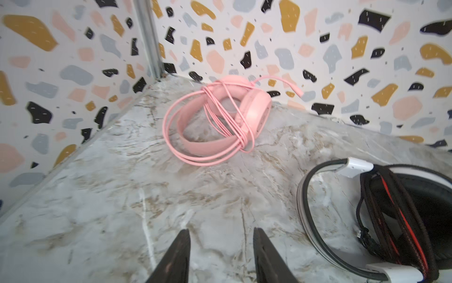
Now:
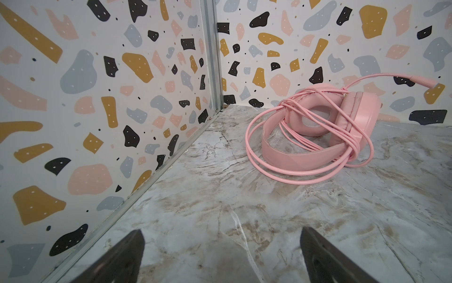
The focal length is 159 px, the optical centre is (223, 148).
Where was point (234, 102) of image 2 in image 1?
[174, 71]
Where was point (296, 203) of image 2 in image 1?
[193, 181]
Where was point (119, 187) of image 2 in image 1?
[34, 163]
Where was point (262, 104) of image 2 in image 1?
[201, 78]
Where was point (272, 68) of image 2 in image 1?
[208, 43]
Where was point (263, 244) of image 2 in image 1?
[157, 213]
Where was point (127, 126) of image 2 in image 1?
[31, 103]
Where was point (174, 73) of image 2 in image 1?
[90, 37]
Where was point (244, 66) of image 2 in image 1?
[180, 34]
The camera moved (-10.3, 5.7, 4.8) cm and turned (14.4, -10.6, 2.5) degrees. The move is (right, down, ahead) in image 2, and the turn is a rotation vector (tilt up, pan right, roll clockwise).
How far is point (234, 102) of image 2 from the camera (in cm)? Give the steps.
Match in image 1: (174, 71)
Lens distortion: small, but non-square pixels can throw off triangulation
Depth by eye ≈ 55.5 cm
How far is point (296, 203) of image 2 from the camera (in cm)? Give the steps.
Match in image 1: (193, 181)
Lens distortion: small
Without the rotation = (193, 181) rotated by (-14.4, 10.6, -2.5) degrees = (224, 226)
Parallax in x = 224 - 296 = -72 px
Pixels from centre = 224 - 223 = 1 px
Depth = (focal length * move right - pixels from centre * move ahead) / parallax = (159 * (-10.3) - 1 * 4.8) / (-72) = (-1637.7 - 4.8) / (-72) = -1642.5 / (-72) = 22.8 cm
